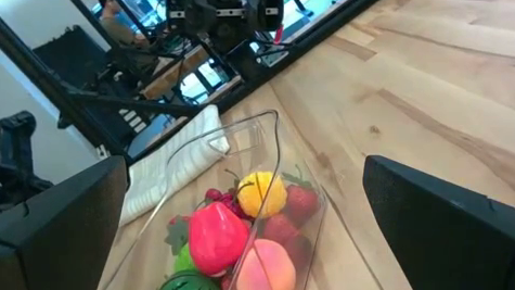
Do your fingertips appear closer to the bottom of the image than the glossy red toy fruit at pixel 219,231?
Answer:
no
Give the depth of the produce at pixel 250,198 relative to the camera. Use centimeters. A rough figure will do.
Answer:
34
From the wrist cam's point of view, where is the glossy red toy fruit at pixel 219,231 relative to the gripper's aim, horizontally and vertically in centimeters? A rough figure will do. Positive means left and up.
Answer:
(+1, -15)
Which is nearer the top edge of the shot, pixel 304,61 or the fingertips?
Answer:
pixel 304,61
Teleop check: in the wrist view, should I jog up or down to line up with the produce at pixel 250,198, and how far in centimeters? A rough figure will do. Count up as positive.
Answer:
-14
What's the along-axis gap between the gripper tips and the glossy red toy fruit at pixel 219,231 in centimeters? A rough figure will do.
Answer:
15
